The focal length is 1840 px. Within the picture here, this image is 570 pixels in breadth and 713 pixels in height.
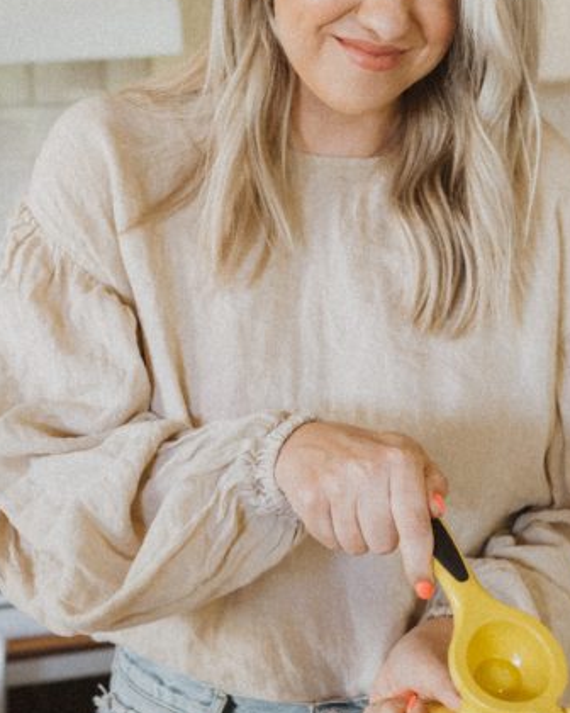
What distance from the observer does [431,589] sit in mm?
1186

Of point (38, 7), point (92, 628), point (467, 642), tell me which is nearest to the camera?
point (467, 642)

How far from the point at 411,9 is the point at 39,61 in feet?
4.17

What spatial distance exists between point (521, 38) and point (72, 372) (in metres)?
0.43

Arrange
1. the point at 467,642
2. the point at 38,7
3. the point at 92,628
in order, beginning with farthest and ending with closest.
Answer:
the point at 38,7 > the point at 92,628 > the point at 467,642

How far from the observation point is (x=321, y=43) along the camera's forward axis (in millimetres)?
1393

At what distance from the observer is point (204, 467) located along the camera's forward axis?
1.27m

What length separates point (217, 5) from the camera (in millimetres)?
1441

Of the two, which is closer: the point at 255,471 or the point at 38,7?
the point at 255,471

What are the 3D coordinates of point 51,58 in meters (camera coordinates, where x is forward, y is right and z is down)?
(2.39, -0.30, -0.38)

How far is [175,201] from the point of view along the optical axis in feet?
4.68

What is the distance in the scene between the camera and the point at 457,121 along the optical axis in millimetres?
1473

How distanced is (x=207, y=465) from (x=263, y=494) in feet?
0.15

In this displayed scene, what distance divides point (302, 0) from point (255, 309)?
24 centimetres

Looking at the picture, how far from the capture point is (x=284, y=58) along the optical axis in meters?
1.47

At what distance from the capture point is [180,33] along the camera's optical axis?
2.42 meters

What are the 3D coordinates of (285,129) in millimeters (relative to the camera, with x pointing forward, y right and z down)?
(1459, 1, -179)

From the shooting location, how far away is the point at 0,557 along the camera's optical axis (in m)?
1.37

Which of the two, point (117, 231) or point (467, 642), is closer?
point (467, 642)

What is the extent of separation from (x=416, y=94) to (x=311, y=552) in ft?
1.26

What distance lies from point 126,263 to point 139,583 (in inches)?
10.3

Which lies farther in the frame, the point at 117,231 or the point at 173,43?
the point at 173,43

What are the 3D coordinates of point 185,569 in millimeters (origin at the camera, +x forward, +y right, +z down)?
(1275, -69, 148)
